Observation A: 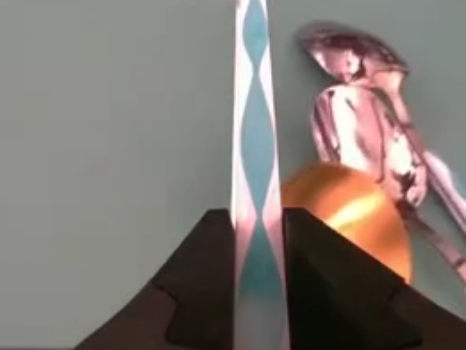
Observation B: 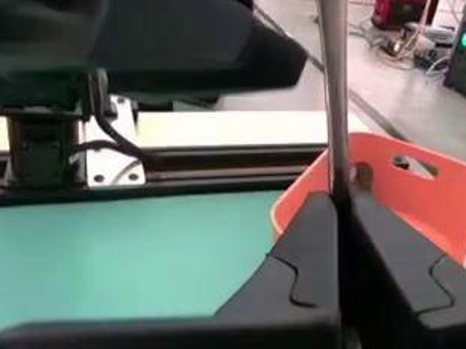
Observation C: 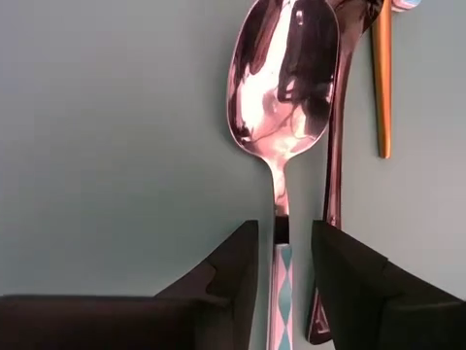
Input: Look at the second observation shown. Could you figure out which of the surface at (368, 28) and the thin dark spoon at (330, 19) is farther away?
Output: surface at (368, 28)
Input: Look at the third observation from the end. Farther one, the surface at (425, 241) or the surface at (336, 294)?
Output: surface at (425, 241)
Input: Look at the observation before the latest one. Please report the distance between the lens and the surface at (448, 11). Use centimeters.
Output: 397.2
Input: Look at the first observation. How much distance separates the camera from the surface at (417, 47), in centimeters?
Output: 25.4
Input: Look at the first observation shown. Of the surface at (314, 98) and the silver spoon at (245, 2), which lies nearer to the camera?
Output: silver spoon at (245, 2)
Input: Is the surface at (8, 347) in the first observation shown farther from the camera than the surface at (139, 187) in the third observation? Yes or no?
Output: yes
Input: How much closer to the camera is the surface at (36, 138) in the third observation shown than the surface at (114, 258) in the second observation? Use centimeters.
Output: 32.3
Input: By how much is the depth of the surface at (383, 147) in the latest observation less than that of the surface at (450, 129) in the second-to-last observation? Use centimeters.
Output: 253.1
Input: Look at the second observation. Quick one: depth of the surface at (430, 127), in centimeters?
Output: 265.1
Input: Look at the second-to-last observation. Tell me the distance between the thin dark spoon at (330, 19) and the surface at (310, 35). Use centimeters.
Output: 367.2
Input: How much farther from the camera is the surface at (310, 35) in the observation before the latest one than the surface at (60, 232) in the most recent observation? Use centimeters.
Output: 350.8
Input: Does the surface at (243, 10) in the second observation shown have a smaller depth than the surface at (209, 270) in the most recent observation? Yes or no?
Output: no
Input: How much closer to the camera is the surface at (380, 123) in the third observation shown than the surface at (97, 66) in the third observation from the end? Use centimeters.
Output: 9.0
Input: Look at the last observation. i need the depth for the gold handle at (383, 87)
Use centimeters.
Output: 11.3
